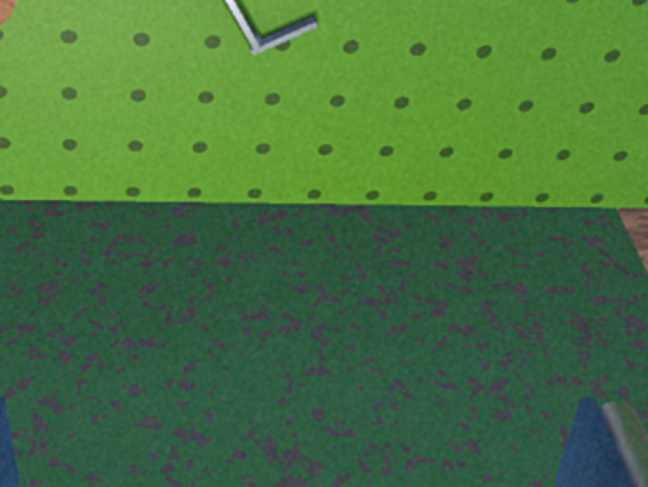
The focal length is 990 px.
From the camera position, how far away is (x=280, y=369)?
0.696 meters

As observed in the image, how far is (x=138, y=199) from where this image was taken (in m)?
0.459

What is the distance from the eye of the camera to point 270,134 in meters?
0.442

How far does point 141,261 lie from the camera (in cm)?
73.8

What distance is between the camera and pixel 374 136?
453mm

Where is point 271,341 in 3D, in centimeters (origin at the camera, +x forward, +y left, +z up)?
(71.0, 3.8, -7.0)

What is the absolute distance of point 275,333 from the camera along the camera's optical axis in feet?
2.350

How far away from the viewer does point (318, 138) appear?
1.470ft

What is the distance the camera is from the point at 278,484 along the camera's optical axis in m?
0.635

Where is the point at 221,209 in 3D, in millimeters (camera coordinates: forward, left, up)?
(789, 82, 27)

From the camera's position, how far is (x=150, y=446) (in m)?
0.635
